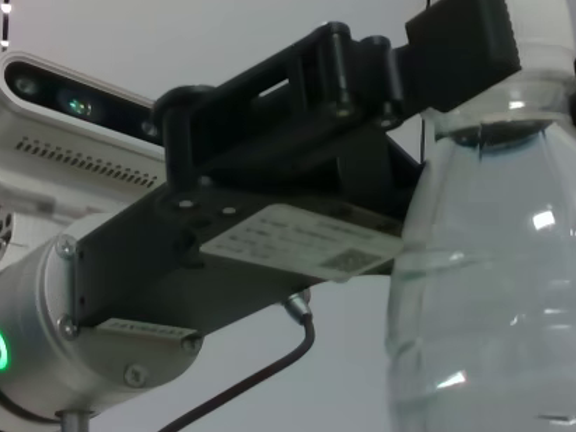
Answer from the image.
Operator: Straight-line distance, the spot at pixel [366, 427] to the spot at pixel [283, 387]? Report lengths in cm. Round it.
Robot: about 10 centimeters
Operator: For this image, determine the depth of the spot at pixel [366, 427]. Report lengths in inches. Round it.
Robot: about 34 inches
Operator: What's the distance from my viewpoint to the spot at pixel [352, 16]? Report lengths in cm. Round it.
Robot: about 86 centimeters
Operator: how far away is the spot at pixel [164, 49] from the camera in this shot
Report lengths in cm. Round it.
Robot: about 79 centimeters
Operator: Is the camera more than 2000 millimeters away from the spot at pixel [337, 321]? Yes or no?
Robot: no
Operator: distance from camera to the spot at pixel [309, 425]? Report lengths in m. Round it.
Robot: about 0.83 meters
